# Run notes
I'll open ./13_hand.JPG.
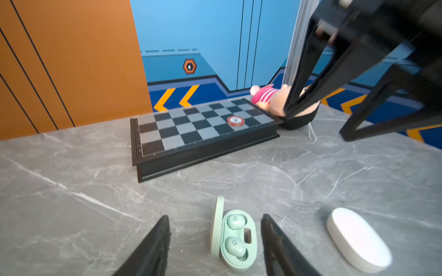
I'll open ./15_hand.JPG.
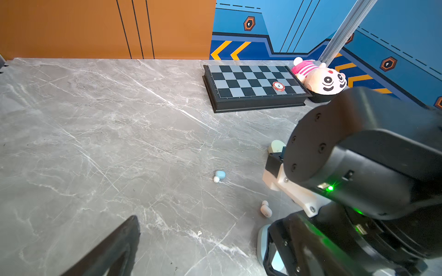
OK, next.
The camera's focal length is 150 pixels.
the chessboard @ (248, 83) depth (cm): 47
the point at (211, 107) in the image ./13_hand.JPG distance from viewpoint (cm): 42
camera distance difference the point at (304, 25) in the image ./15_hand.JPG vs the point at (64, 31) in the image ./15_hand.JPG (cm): 20
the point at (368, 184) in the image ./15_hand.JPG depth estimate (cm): 8
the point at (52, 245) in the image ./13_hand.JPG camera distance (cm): 18
